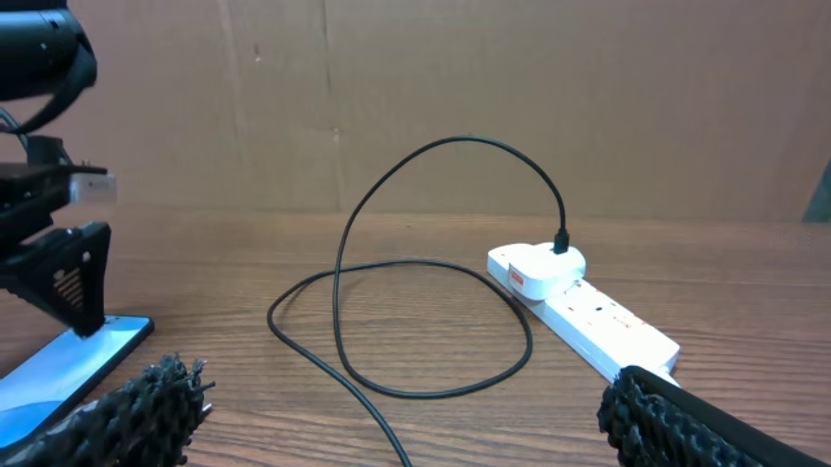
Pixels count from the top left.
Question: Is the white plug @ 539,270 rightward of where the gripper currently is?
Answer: yes

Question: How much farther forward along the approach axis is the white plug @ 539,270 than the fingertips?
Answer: 265 mm

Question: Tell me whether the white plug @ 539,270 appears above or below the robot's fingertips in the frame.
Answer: above

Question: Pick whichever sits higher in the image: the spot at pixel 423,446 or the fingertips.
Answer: the fingertips

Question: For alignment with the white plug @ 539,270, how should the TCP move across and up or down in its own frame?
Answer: 115 mm right / 121 mm down

